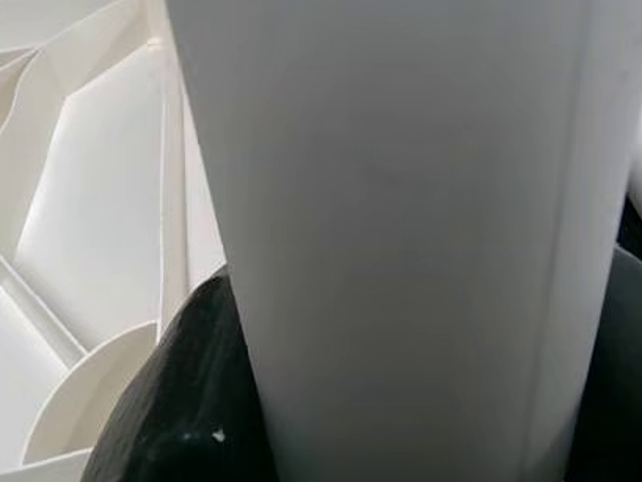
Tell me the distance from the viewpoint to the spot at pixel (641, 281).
6.6 cm.
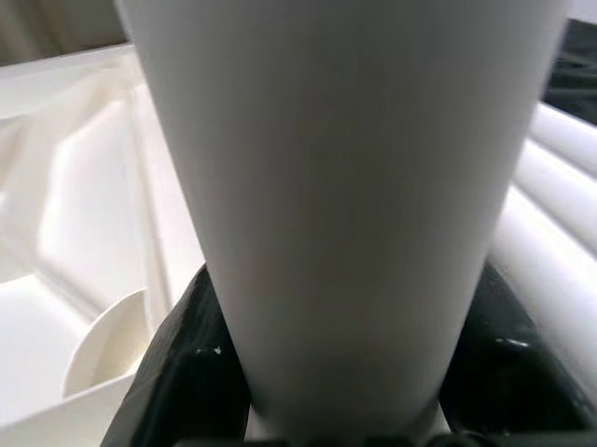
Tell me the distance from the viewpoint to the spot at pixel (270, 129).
4.5 cm.
